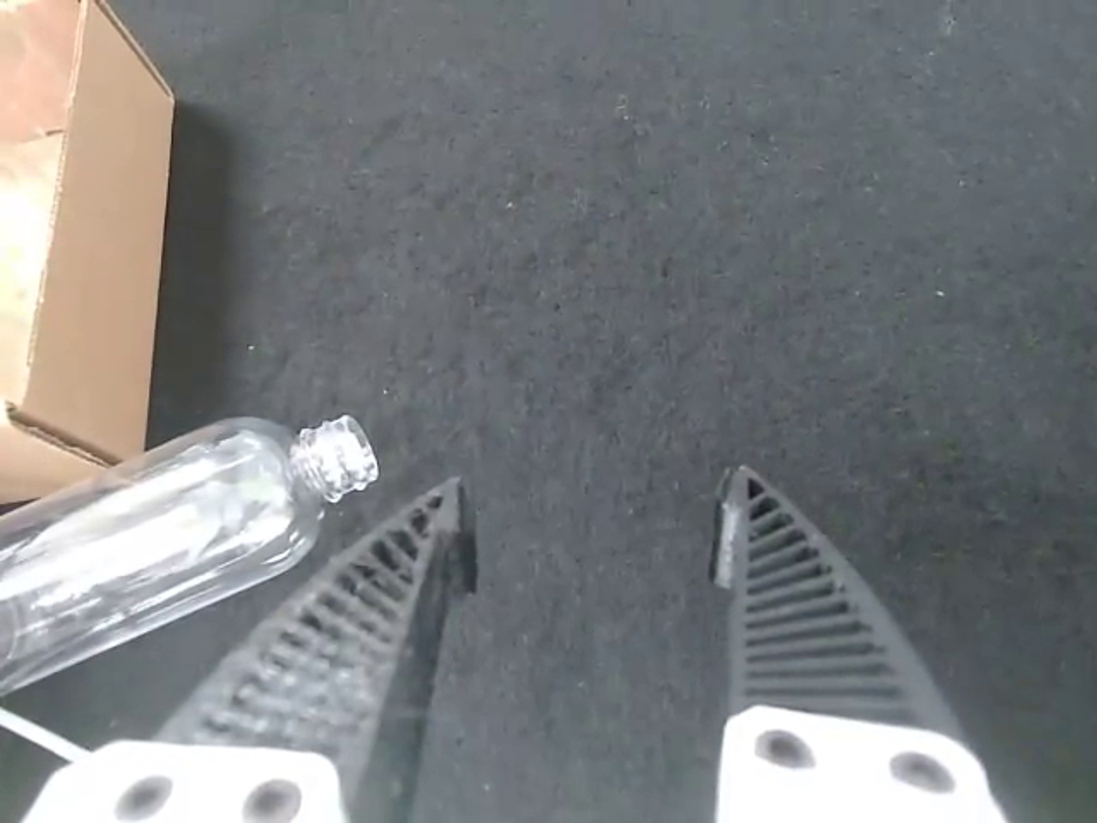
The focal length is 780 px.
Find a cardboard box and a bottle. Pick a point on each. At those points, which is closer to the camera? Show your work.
Cardboard box: pixel (86, 103), depth ≈ 24.4 cm
Bottle: pixel (208, 515), depth ≈ 19.0 cm
Comparison: 19.0 < 24.4
Answer: bottle
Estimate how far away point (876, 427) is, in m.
0.203
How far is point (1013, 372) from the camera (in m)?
0.202
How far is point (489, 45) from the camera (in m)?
0.283
